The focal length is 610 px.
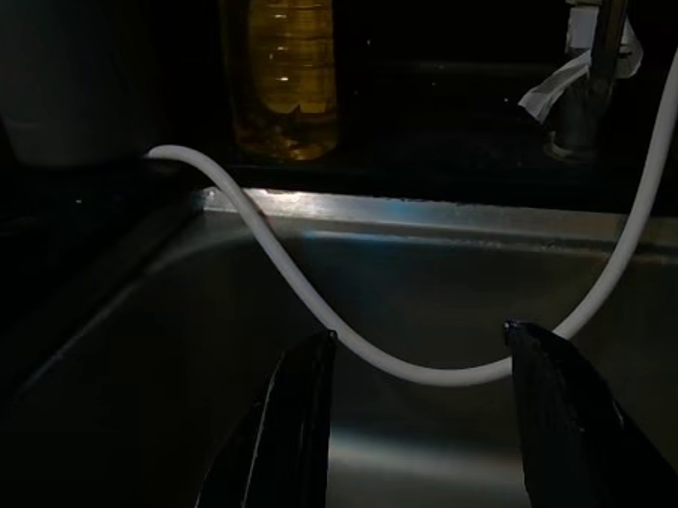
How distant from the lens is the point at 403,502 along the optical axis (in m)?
0.42

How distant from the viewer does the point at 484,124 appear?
1.449ft

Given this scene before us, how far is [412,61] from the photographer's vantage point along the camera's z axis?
441 mm

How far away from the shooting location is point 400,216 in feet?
1.27

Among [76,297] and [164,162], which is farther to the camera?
[164,162]

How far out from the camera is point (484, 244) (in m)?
0.37

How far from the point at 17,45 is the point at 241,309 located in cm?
20.7

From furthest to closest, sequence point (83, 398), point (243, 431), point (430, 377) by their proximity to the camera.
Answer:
point (430, 377), point (83, 398), point (243, 431)

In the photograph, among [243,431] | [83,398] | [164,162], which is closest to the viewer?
[243,431]

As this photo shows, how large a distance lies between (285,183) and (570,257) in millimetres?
190

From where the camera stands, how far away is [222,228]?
398 millimetres

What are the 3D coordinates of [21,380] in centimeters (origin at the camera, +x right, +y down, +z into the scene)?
(-14.2, 5.7, 27.9)

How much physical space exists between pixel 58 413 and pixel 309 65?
0.26 metres

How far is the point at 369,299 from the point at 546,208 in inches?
4.99

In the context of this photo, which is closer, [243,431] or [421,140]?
[243,431]

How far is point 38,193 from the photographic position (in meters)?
0.38

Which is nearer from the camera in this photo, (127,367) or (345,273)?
(127,367)

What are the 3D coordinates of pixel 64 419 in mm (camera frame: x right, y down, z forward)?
(-131, 79, 296)

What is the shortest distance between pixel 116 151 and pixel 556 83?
0.28 meters

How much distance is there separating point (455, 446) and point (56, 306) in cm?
27.9

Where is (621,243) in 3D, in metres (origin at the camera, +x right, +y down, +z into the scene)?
(0.163, -0.006, 0.341)

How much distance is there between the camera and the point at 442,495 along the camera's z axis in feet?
1.37

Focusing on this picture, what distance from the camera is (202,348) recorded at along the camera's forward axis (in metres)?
0.39
